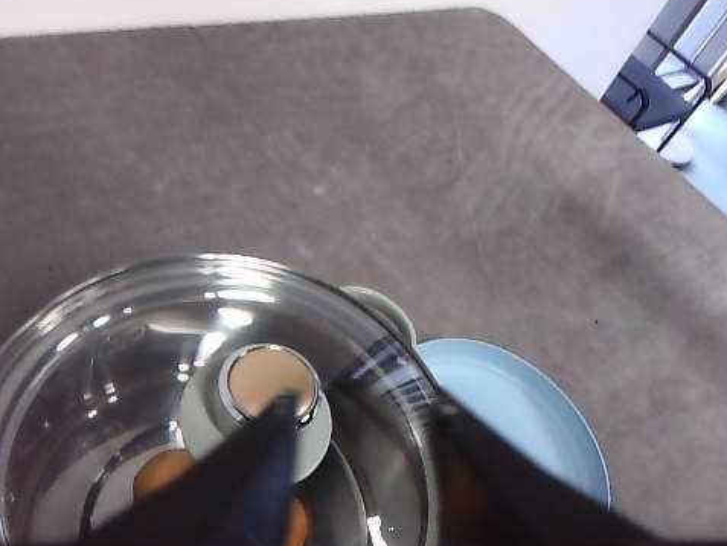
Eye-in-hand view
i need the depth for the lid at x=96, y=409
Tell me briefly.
Roughly 0.366 m from the viewpoint.
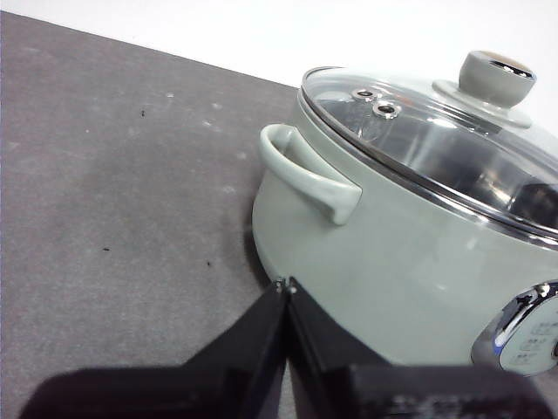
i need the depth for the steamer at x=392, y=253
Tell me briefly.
Roughly 0.208 m from the viewpoint.
